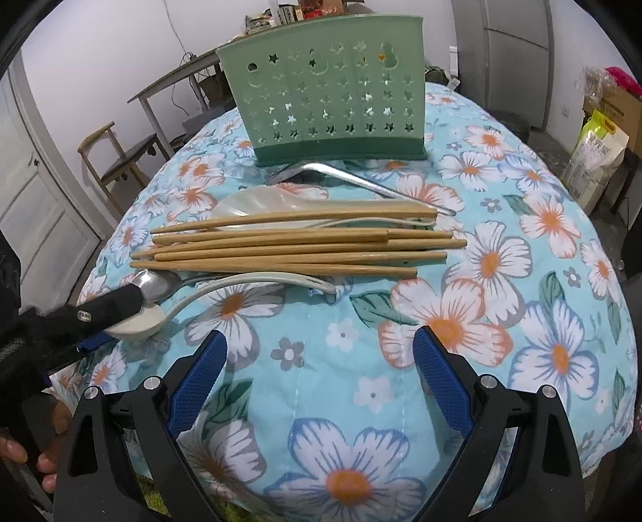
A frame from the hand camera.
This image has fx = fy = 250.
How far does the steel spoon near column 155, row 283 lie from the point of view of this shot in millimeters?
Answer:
roughly 170 millimeters
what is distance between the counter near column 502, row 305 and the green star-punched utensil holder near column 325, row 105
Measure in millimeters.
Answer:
roughly 208 millimeters
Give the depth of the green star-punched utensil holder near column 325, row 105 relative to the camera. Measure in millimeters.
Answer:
roughly 189 millimeters
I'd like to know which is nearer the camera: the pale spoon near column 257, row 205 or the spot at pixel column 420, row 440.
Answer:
the spot at pixel column 420, row 440
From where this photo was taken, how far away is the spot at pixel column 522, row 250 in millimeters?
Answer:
roughly 123 millimeters
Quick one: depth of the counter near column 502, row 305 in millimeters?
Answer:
roughly 108 millimeters
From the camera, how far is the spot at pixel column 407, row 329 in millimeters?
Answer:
roughly 116 millimeters
